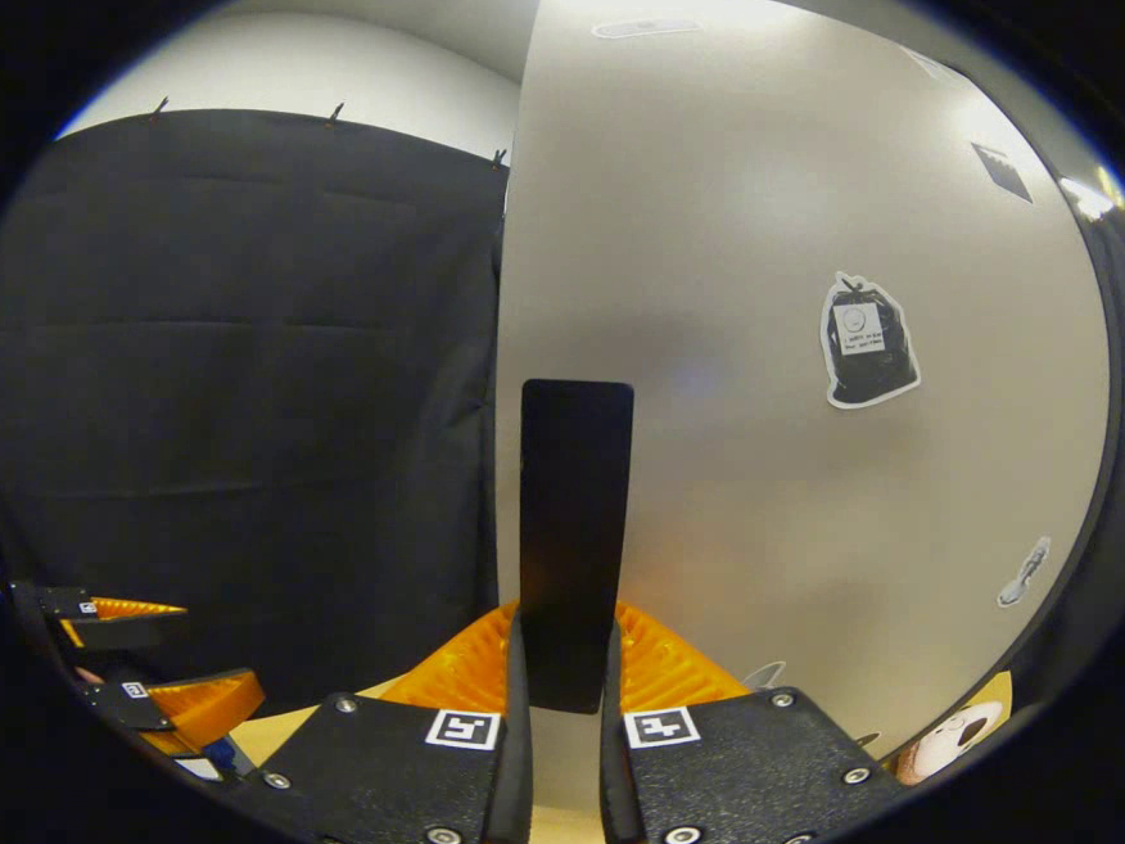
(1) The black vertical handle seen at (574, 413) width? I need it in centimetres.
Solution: About 3.0 centimetres across.
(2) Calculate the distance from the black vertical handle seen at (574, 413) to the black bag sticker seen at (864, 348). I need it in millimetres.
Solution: Close to 109 millimetres.
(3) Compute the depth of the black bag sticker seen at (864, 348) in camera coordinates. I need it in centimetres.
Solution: The depth is 11.6 centimetres.
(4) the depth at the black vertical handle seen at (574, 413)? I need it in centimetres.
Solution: Roughly 11.1 centimetres from the viewpoint.
